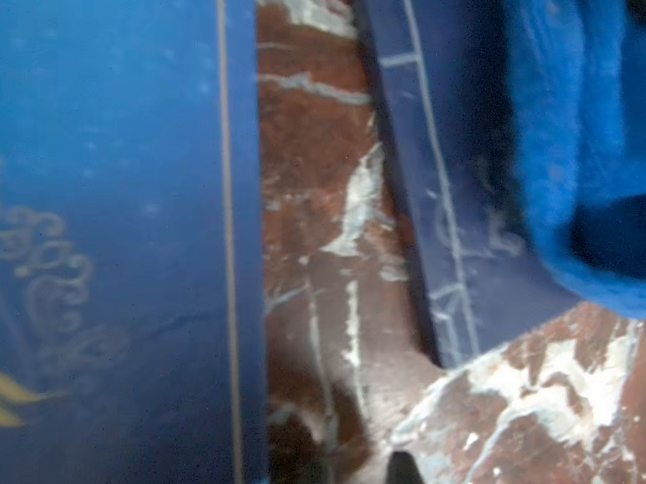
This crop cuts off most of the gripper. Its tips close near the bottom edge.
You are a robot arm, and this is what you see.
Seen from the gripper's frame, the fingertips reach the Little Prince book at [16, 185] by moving 5.8 cm left, 6.2 cm up and 0.6 cm forward.
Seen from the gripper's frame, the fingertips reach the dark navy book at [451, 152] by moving 2.1 cm right, 5.9 cm up and 3.4 cm forward.
